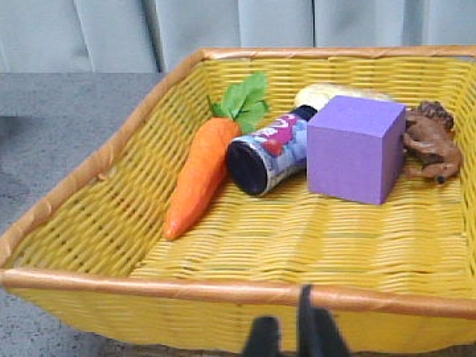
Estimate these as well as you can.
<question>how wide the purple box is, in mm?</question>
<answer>77 mm</answer>
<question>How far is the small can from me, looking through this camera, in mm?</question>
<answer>495 mm</answer>
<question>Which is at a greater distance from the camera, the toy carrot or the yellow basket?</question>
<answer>the toy carrot</answer>
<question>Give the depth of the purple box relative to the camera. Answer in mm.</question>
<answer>473 mm</answer>
